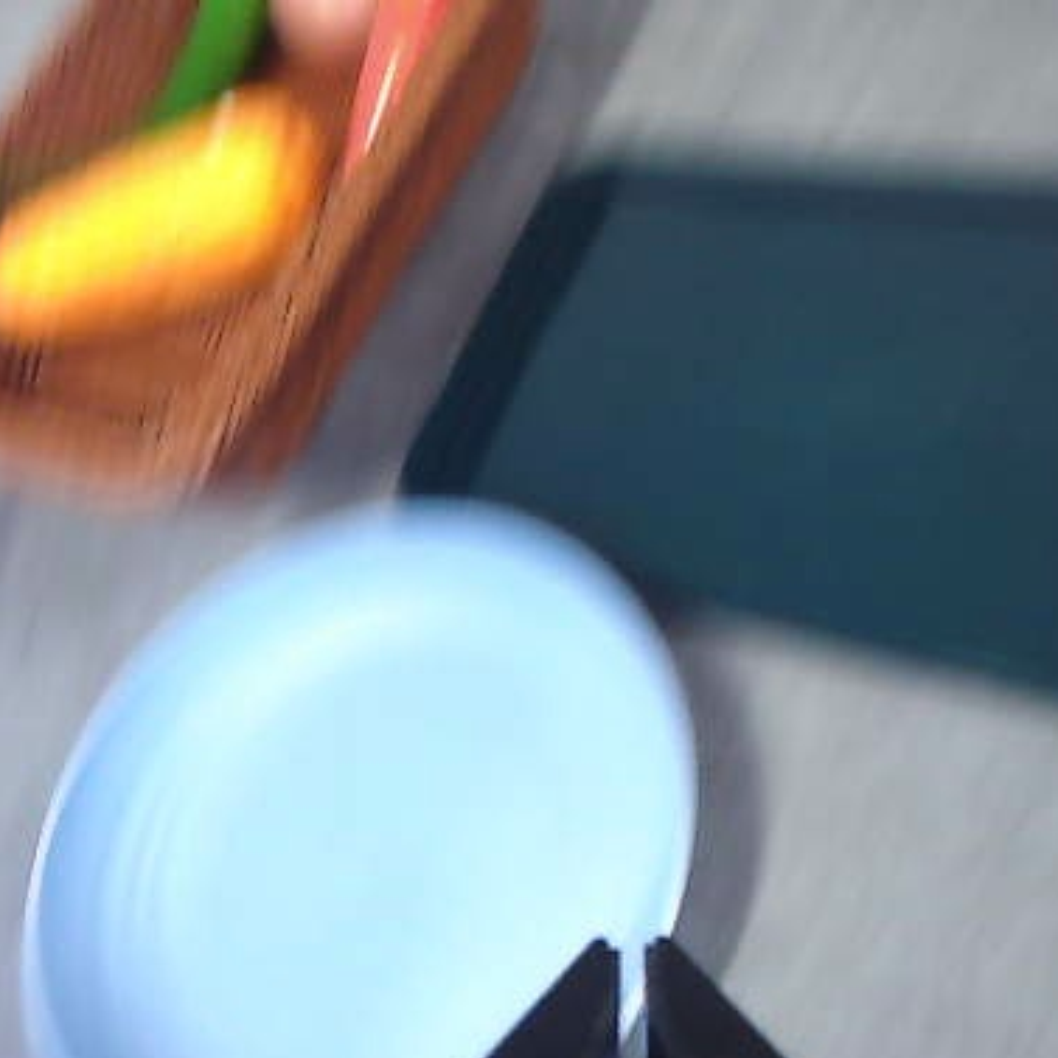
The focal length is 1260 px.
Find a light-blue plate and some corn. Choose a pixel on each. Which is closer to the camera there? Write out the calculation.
Light-blue plate: pixel (394, 770), depth ≈ 37.2 cm
Corn: pixel (164, 225), depth ≈ 44.2 cm
Depths: 37.2 < 44.2
Answer: light-blue plate
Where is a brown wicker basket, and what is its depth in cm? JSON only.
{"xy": [214, 405], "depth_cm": 37.3}
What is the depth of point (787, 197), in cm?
40.6
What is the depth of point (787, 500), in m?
0.359
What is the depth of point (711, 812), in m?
0.332
